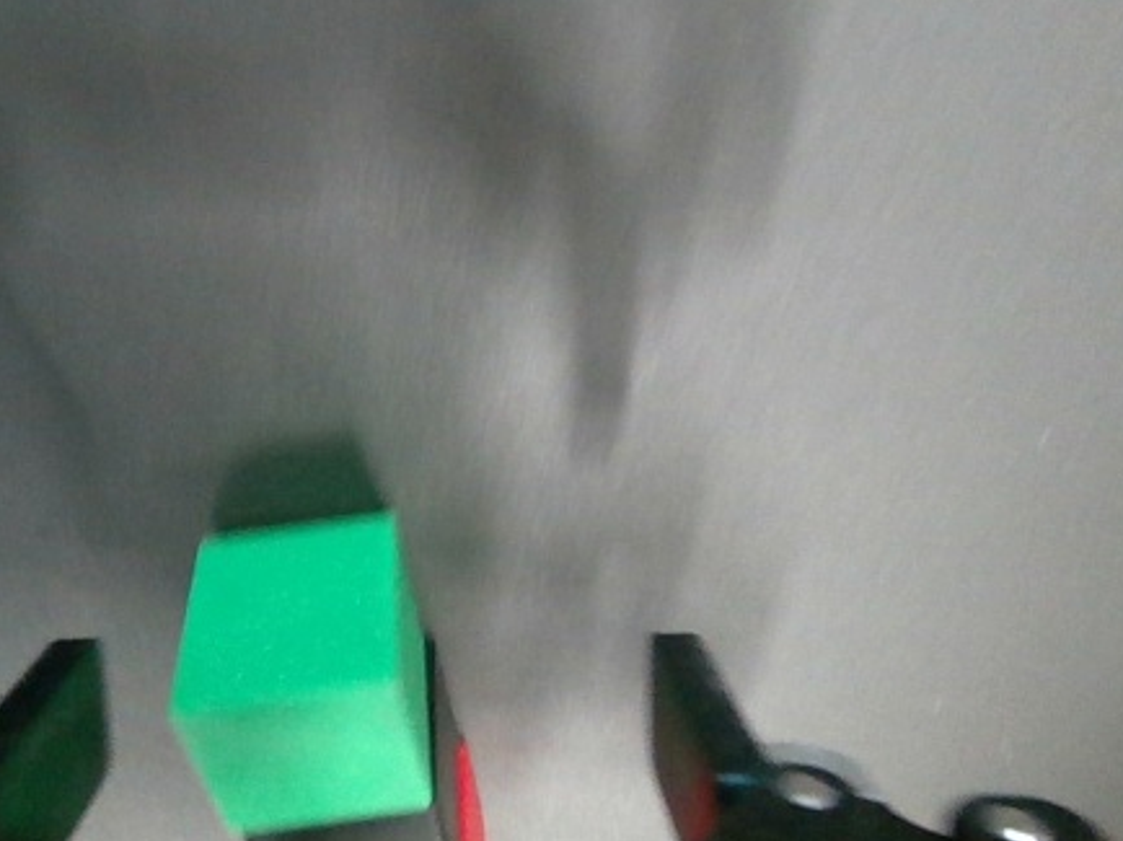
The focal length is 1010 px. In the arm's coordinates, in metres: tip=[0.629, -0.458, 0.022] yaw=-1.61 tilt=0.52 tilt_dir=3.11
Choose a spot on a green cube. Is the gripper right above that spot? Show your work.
Green cube: at (298, 699)
Spot straight below the gripper: (379, 708)
Offset right in the picture ≈ -0.009 m
Offset up in the picture ≈ 0.023 m
Picture right, in the arm's axes = (cos(yaw), sin(yaw)) = (cos(-1.61), sin(-1.61)) = (-0.039, -0.999)
Picture up, in the arm's axes = (-sin(yaw), cos(yaw)) = (0.999, -0.039)
Move = offset right · picture right + offset up · picture up = -0.009 · (-0.039, -0.999) + 0.023 · (0.999, -0.039) = (0.023, 0.008) m
Target = tip + move = (0.629, -0.458) + (0.023, 0.008) = (0.652, -0.450) m
Length of the move = √(0.023² + 0.008²) = 0.024 m
Lined up (within 0.02 m)? 0.024 ≥ 0.02, so no
